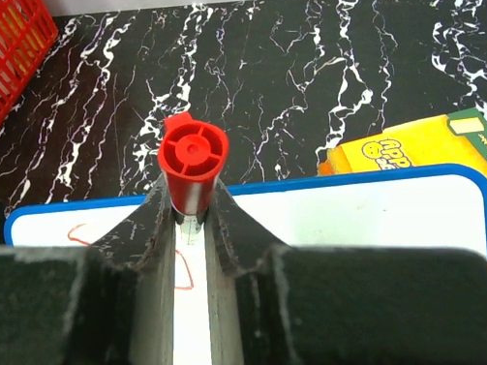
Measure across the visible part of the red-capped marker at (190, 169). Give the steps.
Real size: about 1.3 cm
Endpoints: (157, 159), (216, 178)
Apparent size = sqrt((216 - 157)^2 + (178 - 159)^2) = 62 px
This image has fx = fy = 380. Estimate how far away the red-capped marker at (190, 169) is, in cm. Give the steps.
Distance from the camera = focal length * real size / apparent size = 380 * 1.3 / 62 = 8.0 cm
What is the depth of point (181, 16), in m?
0.59
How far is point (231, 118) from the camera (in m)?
0.46
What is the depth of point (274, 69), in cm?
48.1
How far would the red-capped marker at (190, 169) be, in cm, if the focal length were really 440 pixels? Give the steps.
Distance from the camera = focal length * real size / apparent size = 440 * 1.3 / 62 = 9.2 cm
